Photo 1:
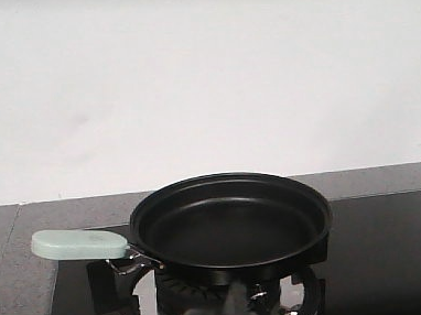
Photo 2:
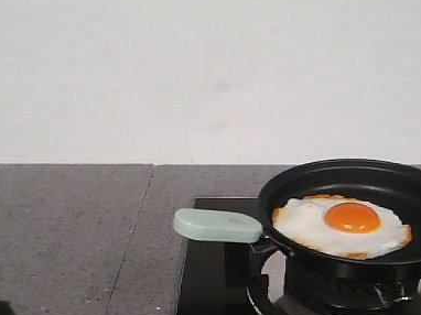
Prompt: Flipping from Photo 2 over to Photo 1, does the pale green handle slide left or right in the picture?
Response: Left

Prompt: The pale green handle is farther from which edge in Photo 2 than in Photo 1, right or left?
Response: Left

